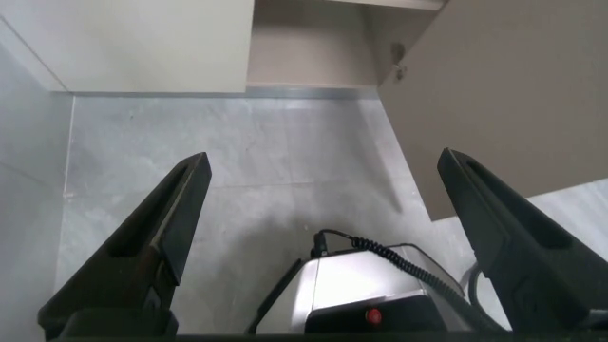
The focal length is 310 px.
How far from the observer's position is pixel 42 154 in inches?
25.75

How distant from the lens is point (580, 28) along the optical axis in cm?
40.1

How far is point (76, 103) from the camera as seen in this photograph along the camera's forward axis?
80.2 centimetres

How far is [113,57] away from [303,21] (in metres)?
0.507

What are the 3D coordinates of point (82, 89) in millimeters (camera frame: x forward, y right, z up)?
(695, -515, 209)

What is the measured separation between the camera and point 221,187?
836 mm

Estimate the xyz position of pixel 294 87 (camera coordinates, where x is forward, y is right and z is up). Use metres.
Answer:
(0.823, -0.027, 0.245)

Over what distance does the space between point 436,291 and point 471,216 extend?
57.4 centimetres

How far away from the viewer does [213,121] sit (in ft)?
2.905

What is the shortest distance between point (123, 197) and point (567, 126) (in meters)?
0.916

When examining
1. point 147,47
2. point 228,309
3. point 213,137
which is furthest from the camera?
point 213,137

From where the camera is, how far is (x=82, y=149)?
78.3cm

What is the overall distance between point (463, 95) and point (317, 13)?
1.675ft

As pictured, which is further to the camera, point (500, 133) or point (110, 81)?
point (110, 81)

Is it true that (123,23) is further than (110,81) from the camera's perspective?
No

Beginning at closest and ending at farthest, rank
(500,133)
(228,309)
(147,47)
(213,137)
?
(500,133), (147,47), (228,309), (213,137)

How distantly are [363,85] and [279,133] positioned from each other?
277 mm

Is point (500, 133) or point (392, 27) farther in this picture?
point (392, 27)

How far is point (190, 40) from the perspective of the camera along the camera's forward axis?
1.980 ft

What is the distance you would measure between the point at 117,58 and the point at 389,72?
0.654 meters

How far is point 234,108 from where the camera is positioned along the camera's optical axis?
0.912m

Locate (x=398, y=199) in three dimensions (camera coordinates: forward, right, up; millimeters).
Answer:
(932, 287, -63)

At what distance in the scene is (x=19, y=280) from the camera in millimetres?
571
